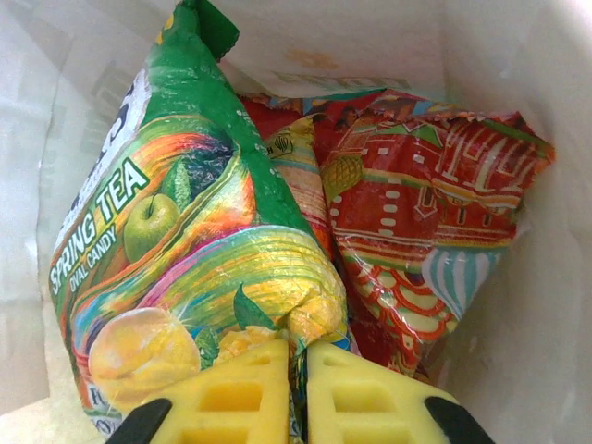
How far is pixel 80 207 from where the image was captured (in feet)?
0.379

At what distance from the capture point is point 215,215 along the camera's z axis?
0.091 m

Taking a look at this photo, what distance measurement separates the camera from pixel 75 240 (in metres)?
0.113

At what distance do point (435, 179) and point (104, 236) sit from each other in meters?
0.097

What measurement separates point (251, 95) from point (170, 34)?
84mm

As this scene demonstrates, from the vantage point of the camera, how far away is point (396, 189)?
0.110m

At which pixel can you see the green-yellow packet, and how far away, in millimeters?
[186, 251], 92 millimeters

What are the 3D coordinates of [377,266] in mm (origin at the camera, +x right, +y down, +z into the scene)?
(27, 13, 113)

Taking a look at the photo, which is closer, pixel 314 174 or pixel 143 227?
pixel 143 227

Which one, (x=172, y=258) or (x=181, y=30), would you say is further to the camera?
(x=181, y=30)

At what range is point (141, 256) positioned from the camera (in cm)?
9.7

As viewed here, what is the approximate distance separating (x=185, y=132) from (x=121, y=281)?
0.044 meters

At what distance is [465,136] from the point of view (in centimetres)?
9.9

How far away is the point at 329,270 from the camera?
0.093 m

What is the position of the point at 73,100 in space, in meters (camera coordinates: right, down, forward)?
(-0.094, -0.053, 0.155)

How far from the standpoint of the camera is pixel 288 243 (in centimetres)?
8.9

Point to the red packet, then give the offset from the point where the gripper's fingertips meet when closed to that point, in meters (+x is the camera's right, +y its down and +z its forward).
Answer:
(425, 213), offset (0.039, -0.038, 0.016)

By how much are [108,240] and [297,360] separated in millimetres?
63
